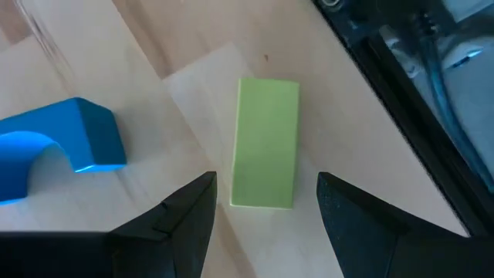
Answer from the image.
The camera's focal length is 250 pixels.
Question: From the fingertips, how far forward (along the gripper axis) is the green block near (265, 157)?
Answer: about 8 mm

